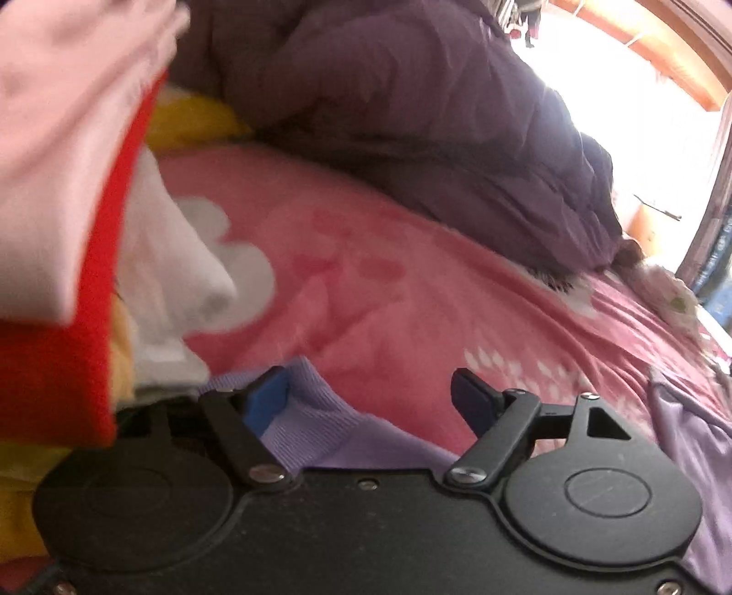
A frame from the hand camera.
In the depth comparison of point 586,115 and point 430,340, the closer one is point 430,340.
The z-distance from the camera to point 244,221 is 0.278 m.
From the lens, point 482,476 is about 0.061 m away.
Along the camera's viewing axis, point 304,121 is 0.450 m out.
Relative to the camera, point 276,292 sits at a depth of 0.212 m.
